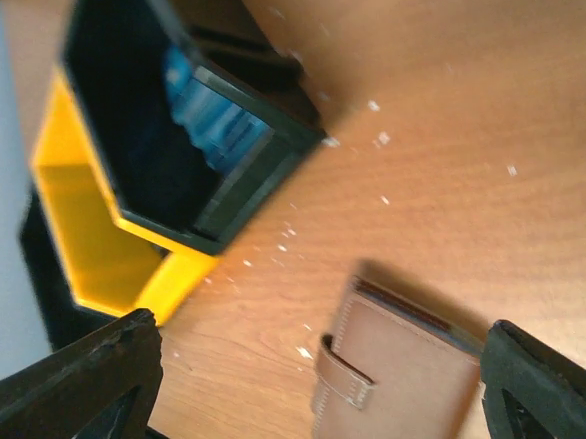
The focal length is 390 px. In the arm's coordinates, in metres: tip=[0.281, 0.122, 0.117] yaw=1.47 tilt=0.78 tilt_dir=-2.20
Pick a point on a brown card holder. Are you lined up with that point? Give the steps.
Brown card holder: at (398, 369)
Going straight down, the gripper lands at: (481, 245)
Offset right in the image ≈ -0.032 m
Offset up in the image ≈ -0.065 m
Image right, in the arm's axes = (cos(yaw), sin(yaw)) = (cos(1.47), sin(1.47)) = (0.101, 0.995)
Image up, in the arm's axes = (-sin(yaw), cos(yaw)) = (-0.995, 0.101)
Move = offset right · image right + offset up · image up = -0.032 · (0.101, 0.995) + (-0.065) · (-0.995, 0.101) = (0.061, -0.038) m
New position = tip + move = (0.281, 0.122) + (0.061, -0.038) = (0.342, 0.084) m
Distance to move = √(0.061² + (-0.038)²) = 0.072 m
Lined up (within 0.02 m)? 0.072 ≥ 0.02, so no
